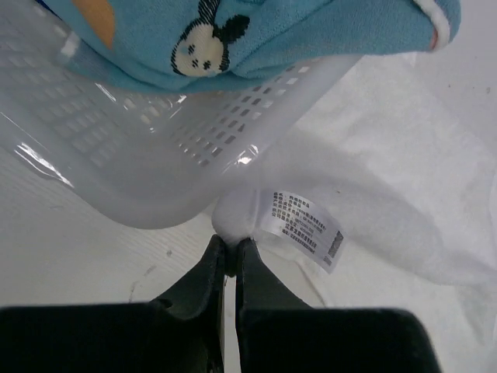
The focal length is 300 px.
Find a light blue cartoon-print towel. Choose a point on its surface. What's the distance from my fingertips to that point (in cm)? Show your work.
Where the fingertips would meet: pixel (236, 239), depth ≈ 14.8 cm
Light blue cartoon-print towel: pixel (156, 46), depth ≈ 18.5 cm
Ahead = object depth - fingertip depth = 18.5 - 14.8 = 3.7 cm
Right of the fingertips ≈ -5.2 cm
Down from the fingertips ≈ -11.2 cm
Distance = √(ahead² + right² + down²) = √(3.7² + (-5.2)² + (-11.2)²) = 12.9 cm
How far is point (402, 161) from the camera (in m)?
0.34
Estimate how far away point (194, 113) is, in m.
0.23
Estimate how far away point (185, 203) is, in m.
0.15
